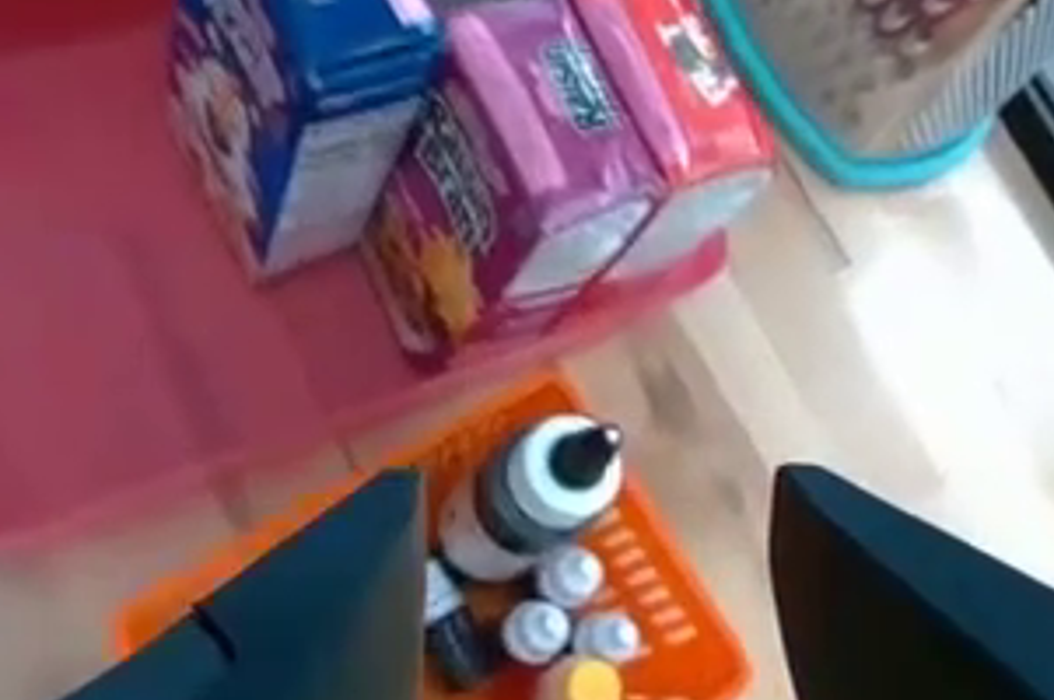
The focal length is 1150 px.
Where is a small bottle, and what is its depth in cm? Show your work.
Pixel: (541, 491)
Edges: (498, 452), (567, 540)
Size in the image = √((567 - 498)² + (540 - 452)²) = 112 px
Actual size ≈ 3.0 cm
Depth = focal length × actual size / size in the image = 1150 × 3.0 / 112 = 30.8 cm
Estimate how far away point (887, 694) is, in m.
0.082
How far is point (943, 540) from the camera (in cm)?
8.8
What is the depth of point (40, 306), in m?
0.369
